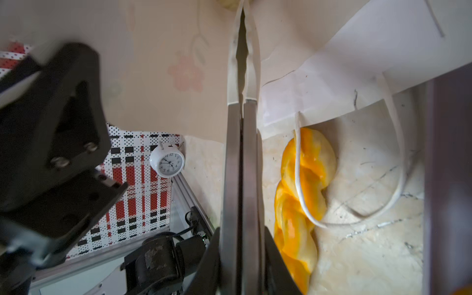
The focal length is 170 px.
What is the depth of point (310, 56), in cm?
16.3
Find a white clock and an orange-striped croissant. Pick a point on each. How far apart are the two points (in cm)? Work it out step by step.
White clock: at (166, 159), depth ≈ 45.5 cm
Orange-striped croissant: at (294, 226), depth ≈ 15.8 cm
Offset across the image ≈ 25.6 cm
Depth offset = 45.5 − 15.8 = 29.7 cm
Distance = √(offset across the image² + depth offset²) = √(25.6² + 29.7²) = 39.2 cm
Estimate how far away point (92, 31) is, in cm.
8.6
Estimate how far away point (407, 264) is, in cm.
11.6
